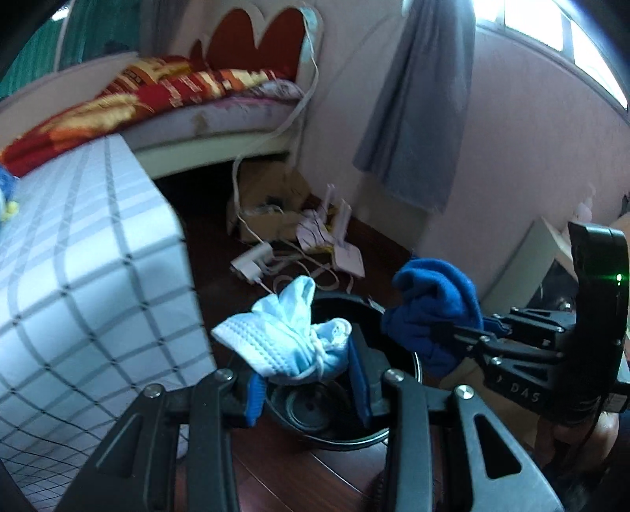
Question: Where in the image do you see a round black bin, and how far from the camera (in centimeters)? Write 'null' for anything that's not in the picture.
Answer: (335,433), 40.4 centimeters

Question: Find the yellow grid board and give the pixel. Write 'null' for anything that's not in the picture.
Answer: null

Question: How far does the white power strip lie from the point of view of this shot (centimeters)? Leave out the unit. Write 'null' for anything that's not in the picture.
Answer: 67.9

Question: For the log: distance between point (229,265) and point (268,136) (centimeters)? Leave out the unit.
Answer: 49.9

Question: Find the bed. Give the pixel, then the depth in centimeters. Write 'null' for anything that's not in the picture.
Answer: (205,118), 57.2 centimeters

